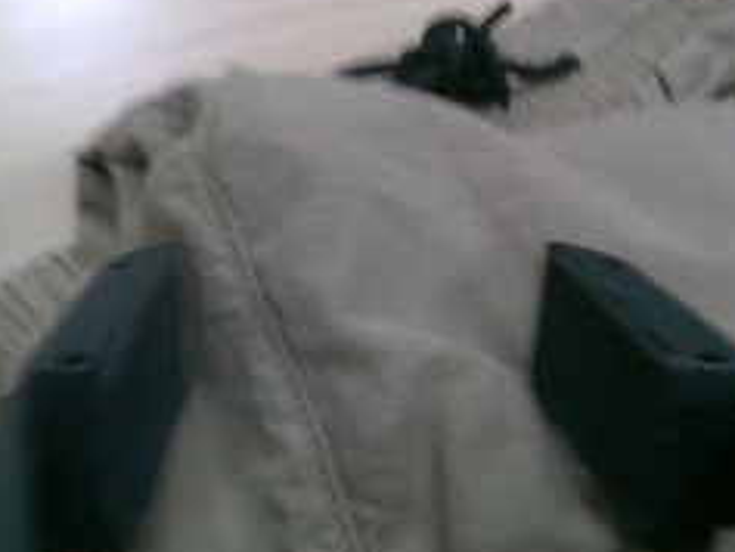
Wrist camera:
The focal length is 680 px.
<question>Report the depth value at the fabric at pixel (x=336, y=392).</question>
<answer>10.3 centimeters</answer>
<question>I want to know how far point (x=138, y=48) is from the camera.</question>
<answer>19.9 centimeters</answer>
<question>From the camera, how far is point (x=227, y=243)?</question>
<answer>11.9 centimeters</answer>
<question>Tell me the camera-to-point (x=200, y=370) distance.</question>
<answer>10.6 centimeters</answer>
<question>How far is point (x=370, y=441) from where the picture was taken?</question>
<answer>10.0 centimeters</answer>
